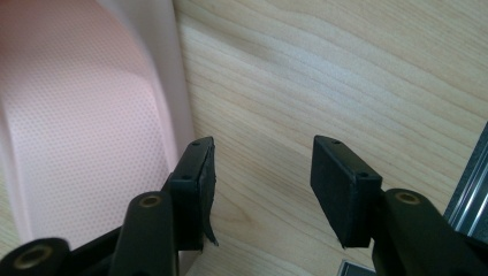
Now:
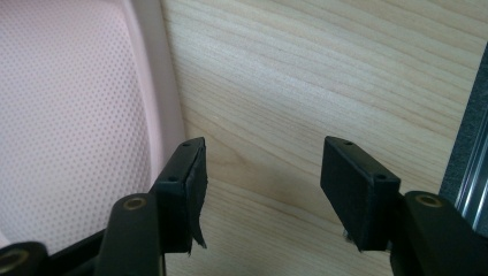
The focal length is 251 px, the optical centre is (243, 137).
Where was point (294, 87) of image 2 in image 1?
[300, 154]
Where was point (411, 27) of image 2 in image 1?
[417, 102]
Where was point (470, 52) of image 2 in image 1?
[469, 130]
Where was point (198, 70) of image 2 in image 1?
[214, 132]
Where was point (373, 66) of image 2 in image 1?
[376, 138]
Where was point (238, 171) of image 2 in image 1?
[244, 228]
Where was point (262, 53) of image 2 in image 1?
[275, 119]
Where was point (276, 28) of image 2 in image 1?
[290, 95]
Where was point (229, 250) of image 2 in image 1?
out of view
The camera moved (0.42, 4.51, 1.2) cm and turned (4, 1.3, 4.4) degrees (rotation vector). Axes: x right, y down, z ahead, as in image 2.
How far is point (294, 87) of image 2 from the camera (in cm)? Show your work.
Match in image 1: (300, 154)
Lens distortion: small
With the camera's turn undone = (300, 154) rotated by (-4, -1.3, -4.4) degrees = (296, 167)
Disparity in y = 167 - 87 = 80 px
Pixels from centre = 167 - 137 = 30 px
Depth = (focal length * move down - pixels from centre * move ahead) / disparity = (251 * 4.51 - 30 * 1.2) / 80 = (1132.01 - 36) / 80 = 1096.01 / 80 = 13.7 cm
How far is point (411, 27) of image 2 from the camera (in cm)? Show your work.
Match in image 1: (417, 102)
Lens distortion: small
With the camera's turn undone = (417, 102) rotated by (-4, -1.3, -4.4) degrees = (405, 107)
Disparity in y = 107 - 27 = 80 px
Pixels from centre = 107 - 137 = -30 px
Depth = (focal length * move down - pixels from centre * move ahead) / disparity = (251 * 4.51 - (-30) * 1.2) / 80 = (1132.01 - (-36)) / 80 = 1168.01 / 80 = 14.6 cm
